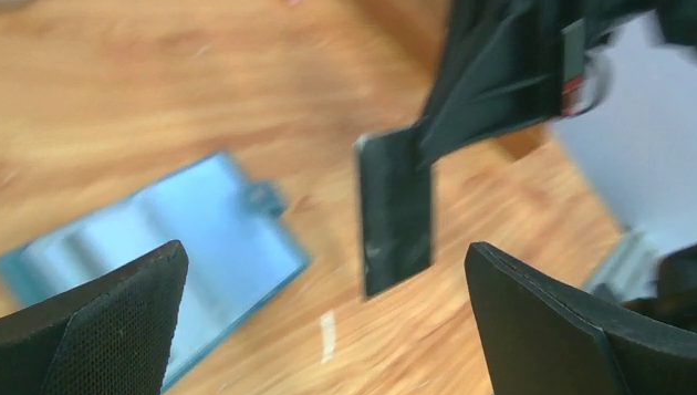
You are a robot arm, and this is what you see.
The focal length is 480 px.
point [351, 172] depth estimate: 41.7 centimetres
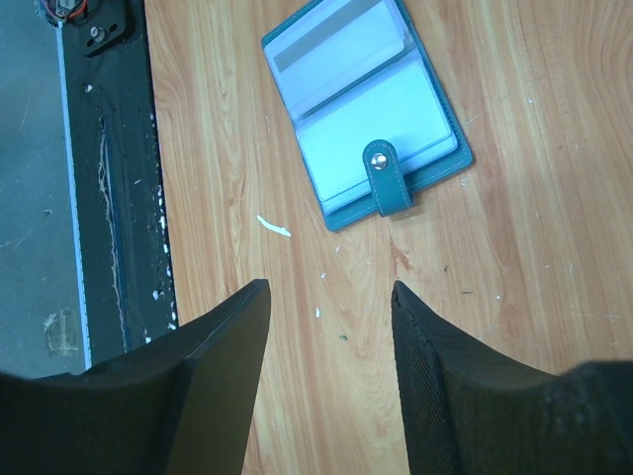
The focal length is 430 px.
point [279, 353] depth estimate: 31.1 centimetres
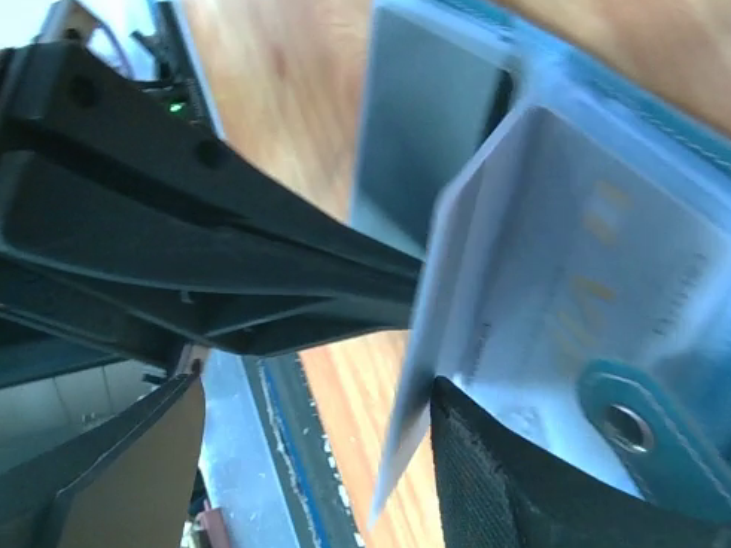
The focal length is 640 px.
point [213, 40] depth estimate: 39.3 centimetres
